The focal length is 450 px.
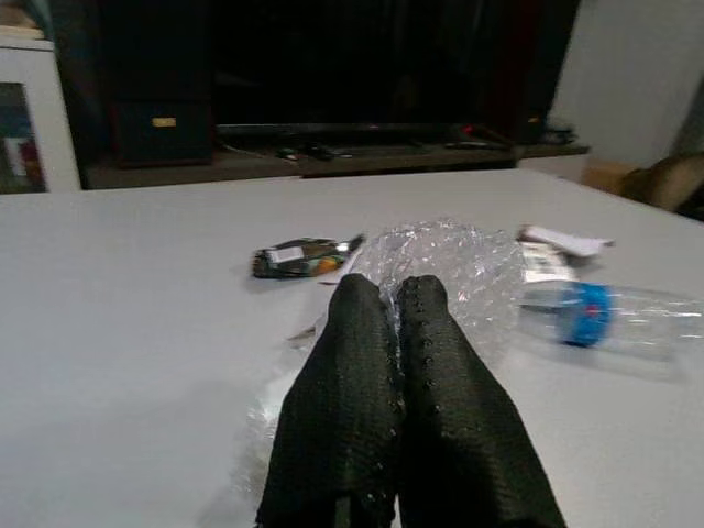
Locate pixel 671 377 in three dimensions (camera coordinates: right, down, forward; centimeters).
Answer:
(23.5, 8.7, 32.4)

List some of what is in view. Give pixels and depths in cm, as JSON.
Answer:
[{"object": "bag", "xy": [462, 259], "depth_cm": 12.8}, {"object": "blue label", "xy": [598, 312], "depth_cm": 33.4}]

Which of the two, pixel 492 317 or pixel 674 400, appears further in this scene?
pixel 674 400

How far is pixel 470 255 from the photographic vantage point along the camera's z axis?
0.130 m

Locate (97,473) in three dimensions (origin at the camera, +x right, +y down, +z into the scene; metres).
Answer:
(-0.125, 0.106, 0.219)

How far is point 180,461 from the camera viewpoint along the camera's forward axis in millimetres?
229

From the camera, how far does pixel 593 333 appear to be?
338mm

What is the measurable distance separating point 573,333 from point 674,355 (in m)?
0.086

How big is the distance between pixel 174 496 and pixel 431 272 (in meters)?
0.177

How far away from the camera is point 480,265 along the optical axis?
13.0 centimetres

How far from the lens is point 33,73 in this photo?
2.847 feet

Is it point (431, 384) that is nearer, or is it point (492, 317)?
point (431, 384)

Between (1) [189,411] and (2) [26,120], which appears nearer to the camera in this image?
(1) [189,411]

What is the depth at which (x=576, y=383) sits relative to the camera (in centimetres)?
31.1

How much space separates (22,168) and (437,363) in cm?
116.6

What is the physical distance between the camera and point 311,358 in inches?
2.79

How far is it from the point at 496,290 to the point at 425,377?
2.85 inches

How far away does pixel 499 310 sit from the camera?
0.129 meters
